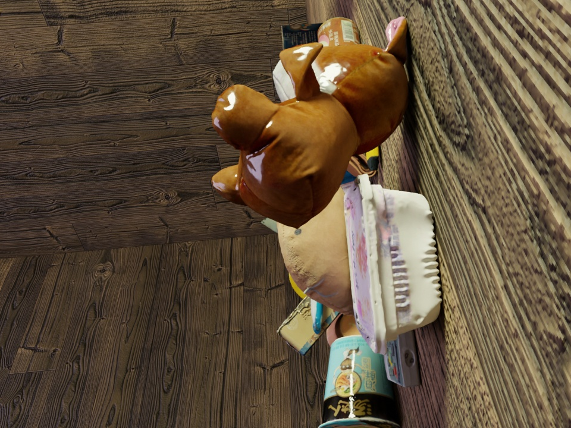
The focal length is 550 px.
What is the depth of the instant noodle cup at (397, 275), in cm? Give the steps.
Opposite edges: (365, 175), (382, 354)
Real size parallel to the image plane ≈ 15.7 cm
Apparent size = sqrt((382 - 365)^2 + (354 - 175)^2) = 180 px
Distance from the camera = focal length * real size / apparent size = 550 * 15.7 / 180 = 48.0 cm
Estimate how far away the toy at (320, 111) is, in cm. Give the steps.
Opposite edges: (402, 17), (235, 203)
Real size parallel to the image plane ≈ 20.4 cm
Apparent size = sqrt((402 - 235)^2 + (203 - 17)^2) = 250 px
Distance from the camera = focal length * real size / apparent size = 550 * 20.4 / 250 = 44.9 cm
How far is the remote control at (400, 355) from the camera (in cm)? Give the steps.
Opposite edges: (401, 334), (407, 387)
Real size parallel to the image plane ≈ 5.9 cm
Apparent size = sqrt((407 - 401)^2 + (387 - 334)^2) = 53 px
Distance from the camera = focal length * real size / apparent size = 550 * 5.9 / 53 = 61.2 cm
